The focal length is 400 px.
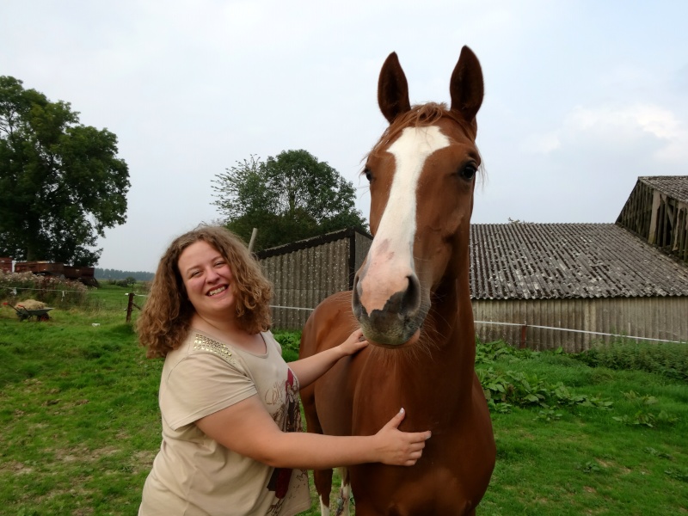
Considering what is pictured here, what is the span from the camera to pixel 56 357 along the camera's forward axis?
7750 mm

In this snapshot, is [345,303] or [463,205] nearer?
[463,205]

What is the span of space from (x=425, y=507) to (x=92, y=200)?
3689 cm

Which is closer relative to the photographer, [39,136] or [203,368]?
[203,368]

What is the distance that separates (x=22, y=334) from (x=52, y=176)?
1087 inches

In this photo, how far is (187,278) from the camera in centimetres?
168

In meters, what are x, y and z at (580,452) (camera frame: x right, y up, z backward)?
(2.97, -2.45, -5.06)

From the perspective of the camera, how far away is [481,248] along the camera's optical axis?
18.6 meters

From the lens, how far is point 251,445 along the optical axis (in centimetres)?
143

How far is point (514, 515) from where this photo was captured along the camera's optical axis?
374cm

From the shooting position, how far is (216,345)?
1.58 metres

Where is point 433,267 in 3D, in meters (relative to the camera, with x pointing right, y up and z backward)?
(0.30, -0.03, -1.36)

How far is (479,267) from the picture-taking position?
16.8m

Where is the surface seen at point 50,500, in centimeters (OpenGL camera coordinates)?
(-273, -226, -374)

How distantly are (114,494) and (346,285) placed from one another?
9067 mm

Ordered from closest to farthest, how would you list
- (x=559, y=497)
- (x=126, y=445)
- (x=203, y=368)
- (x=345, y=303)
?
1. (x=203, y=368)
2. (x=345, y=303)
3. (x=559, y=497)
4. (x=126, y=445)

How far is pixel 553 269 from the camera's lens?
53.4 ft

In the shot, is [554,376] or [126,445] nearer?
[126,445]

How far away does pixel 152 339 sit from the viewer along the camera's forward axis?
1.61 meters

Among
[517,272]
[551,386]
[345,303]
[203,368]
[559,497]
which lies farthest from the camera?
[517,272]

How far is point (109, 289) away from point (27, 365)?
27.0 m

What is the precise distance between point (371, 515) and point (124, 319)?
1228 centimetres

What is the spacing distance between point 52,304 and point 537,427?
50.5 ft
